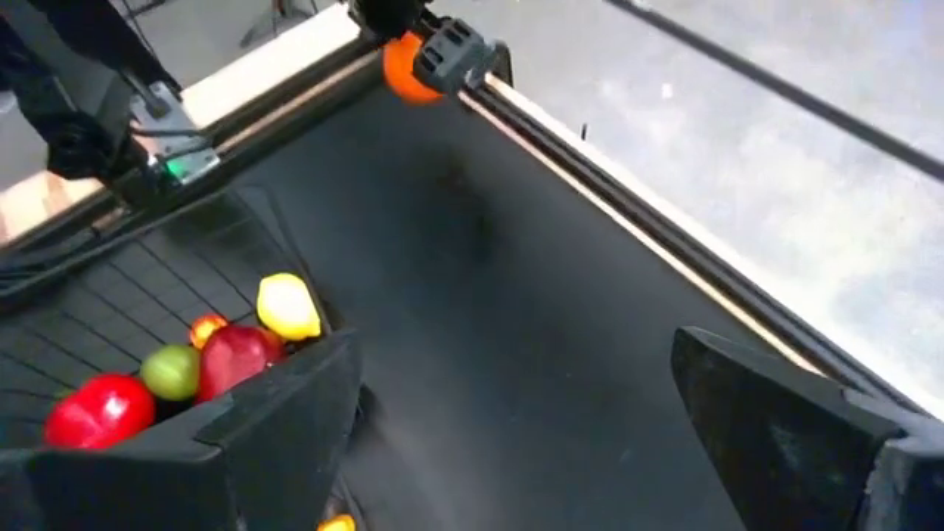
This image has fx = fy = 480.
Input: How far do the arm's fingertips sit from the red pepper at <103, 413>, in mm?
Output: About 427 mm straight-line.
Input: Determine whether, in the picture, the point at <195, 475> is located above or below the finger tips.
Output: In the picture, the point at <195, 475> is below the finger tips.
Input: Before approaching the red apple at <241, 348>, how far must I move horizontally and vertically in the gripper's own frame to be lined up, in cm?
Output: The gripper should go 20.7 cm left and 14.5 cm down.
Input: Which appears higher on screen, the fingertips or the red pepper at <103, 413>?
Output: The fingertips are higher in the picture.
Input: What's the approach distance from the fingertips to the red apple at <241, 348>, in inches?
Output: Around 9.7 in forward.
